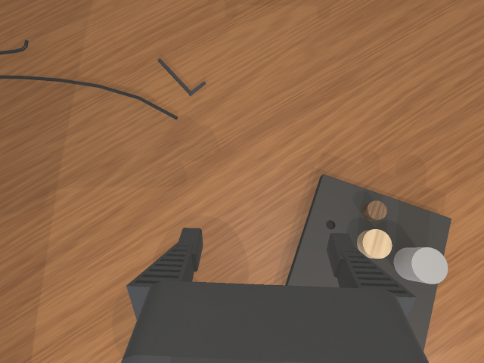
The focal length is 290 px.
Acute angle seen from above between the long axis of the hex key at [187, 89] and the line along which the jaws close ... 47°
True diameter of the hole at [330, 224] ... 0.9 centimeters
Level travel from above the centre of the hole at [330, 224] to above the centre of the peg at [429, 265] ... 7.5 centimeters
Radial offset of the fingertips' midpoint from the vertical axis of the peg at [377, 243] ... 10.0 centimeters
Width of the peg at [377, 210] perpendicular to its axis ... 1.7 centimeters
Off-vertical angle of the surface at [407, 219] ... 90°
